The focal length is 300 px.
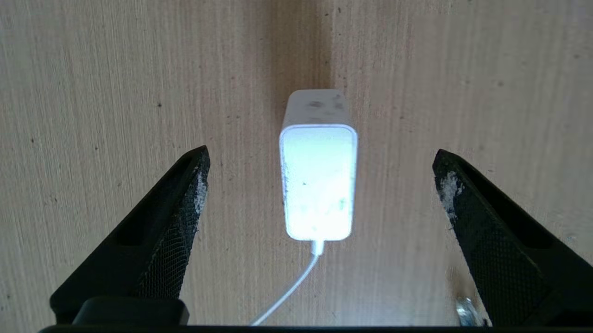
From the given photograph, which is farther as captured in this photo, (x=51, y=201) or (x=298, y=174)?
(x=51, y=201)

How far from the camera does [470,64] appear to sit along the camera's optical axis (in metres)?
0.156

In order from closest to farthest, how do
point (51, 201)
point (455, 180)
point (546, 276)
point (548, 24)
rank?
point (546, 276), point (455, 180), point (548, 24), point (51, 201)

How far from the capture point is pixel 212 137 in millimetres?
168

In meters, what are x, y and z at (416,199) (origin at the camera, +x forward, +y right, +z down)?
(0.175, 0.069, 0.016)

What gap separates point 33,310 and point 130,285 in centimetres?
20.2

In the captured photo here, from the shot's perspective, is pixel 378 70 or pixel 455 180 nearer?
pixel 455 180

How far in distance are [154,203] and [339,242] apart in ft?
0.404

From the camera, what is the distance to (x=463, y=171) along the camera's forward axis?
0.323 feet

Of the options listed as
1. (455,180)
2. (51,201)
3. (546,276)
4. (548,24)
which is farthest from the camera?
(51,201)

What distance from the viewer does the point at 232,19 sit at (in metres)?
0.154

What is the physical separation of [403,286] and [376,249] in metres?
0.031

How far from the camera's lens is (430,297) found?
190mm

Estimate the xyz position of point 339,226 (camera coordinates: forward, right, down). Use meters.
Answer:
(0.118, 0.017, 0.021)

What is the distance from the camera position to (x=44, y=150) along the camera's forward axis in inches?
6.76

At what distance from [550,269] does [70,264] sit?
234 mm

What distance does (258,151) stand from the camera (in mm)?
171

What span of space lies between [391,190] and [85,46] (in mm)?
185

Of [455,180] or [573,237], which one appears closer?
[455,180]

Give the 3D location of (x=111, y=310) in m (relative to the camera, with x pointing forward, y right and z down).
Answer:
(0.055, -0.034, 0.025)

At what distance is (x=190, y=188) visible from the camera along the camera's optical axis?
94 mm

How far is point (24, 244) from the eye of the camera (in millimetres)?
184

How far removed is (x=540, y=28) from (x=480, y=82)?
0.037 m
